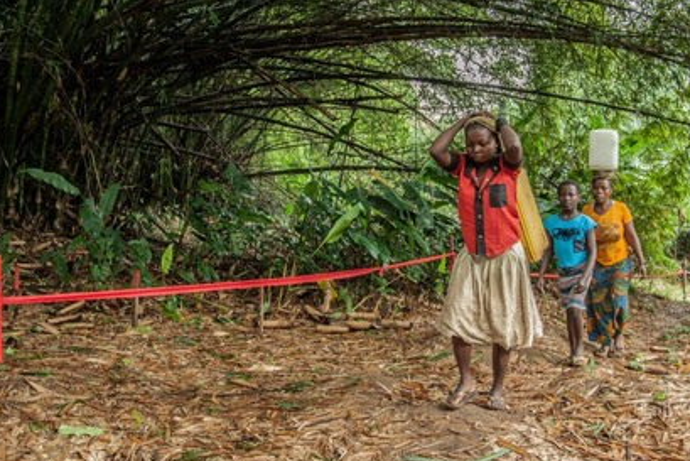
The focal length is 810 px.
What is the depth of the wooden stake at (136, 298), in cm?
367.7
